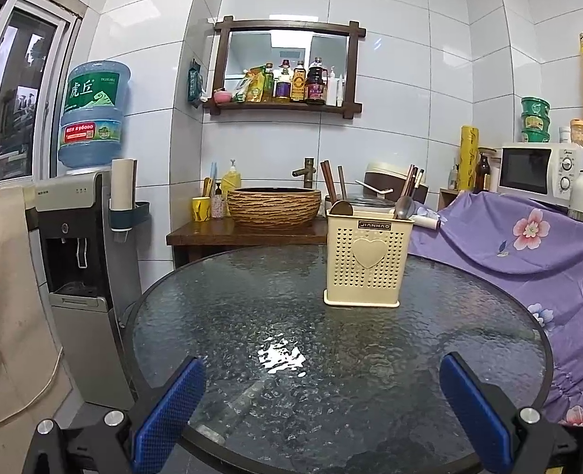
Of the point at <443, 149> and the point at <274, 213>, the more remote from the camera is the point at <443, 149>.
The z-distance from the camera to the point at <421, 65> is 131 cm.
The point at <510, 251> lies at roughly 80 cm from the camera.
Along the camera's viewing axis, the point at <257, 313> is 46 cm out.
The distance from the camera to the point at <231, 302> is 49 cm.
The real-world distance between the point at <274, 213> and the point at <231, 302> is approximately 59 cm.
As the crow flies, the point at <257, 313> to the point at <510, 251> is 88 cm.
